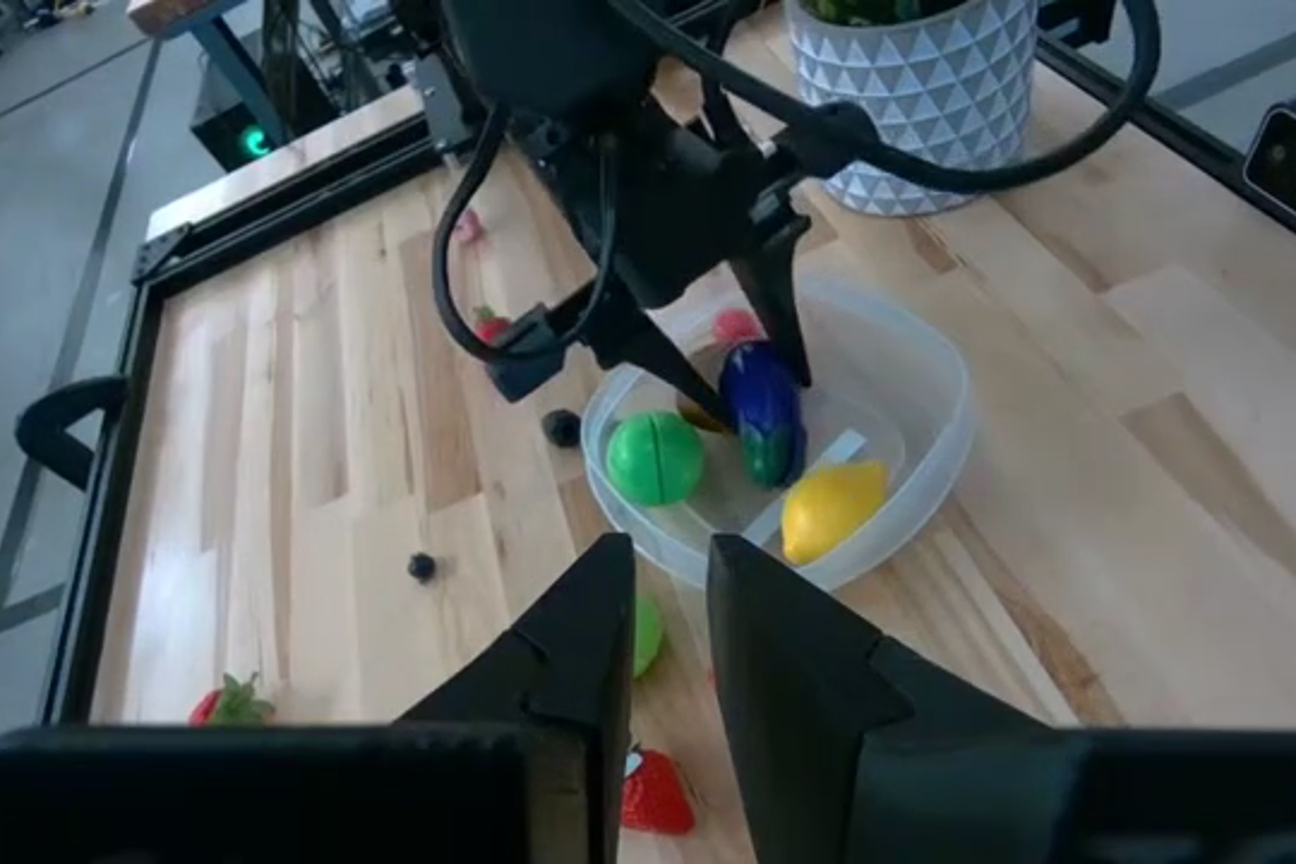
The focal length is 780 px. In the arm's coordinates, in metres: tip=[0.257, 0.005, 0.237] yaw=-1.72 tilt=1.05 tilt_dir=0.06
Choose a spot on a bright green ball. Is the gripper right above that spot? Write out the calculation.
Bright green ball: pixel (656, 457)
Going straight down, the gripper lands: below the image
Gap right in the image ≈ -0.059 m
Gap up in the image ≈ 0.172 m
Image right, in the arm's axes = (cos(yaw), sin(yaw)) = (cos(-1.72), sin(-1.72)) = (-0.149, -0.989)
Image up, in the arm's axes = (-sin(yaw), cos(yaw)) = (0.989, -0.149)
Move = gap right × image right + gap up × image up = -0.059 × (-0.149, -0.989) + 0.172 × (0.989, -0.149) = (0.179, 0.033) m
New position = tip + move = (0.257, 0.005) + (0.179, 0.033) = (0.436, 0.038) m
Distance to move = √(0.179² + 0.033²) = 0.182 m
Lined up (within 0.02 m)? 0.182 ≥ 0.02, so no
